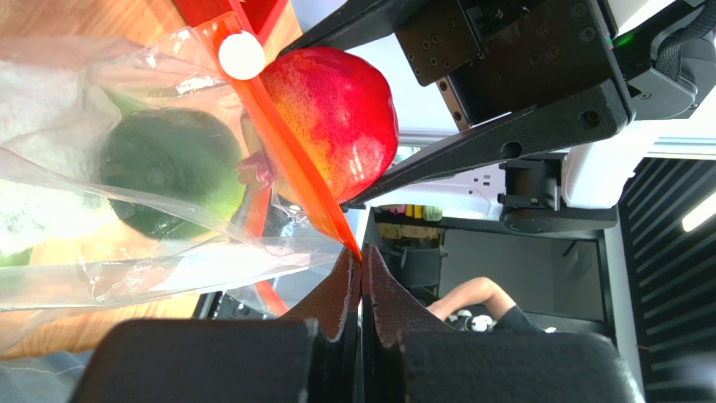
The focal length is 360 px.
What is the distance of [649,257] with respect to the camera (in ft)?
11.552

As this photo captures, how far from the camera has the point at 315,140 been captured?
0.148 metres

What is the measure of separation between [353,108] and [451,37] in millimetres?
76

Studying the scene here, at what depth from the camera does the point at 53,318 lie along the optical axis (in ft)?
0.882

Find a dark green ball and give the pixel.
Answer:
(164, 172)

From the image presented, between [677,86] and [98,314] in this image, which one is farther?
[98,314]

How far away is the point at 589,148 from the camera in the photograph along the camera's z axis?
1.113ft

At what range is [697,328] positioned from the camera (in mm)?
2945

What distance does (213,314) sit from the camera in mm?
457

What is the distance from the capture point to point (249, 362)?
0.031 m

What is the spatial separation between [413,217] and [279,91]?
4320 millimetres

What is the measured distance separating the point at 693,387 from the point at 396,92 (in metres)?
3.840

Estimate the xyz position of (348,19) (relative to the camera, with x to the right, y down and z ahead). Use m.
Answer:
(-0.007, -0.083, 0.161)

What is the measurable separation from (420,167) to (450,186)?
0.320m

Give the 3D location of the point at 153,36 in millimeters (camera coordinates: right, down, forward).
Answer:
(-197, -159, 339)

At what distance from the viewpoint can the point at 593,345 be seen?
0.104 feet

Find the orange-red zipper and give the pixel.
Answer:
[290, 168]

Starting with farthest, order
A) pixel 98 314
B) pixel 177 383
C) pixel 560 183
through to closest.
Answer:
pixel 560 183, pixel 98 314, pixel 177 383

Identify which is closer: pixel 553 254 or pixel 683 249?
pixel 683 249
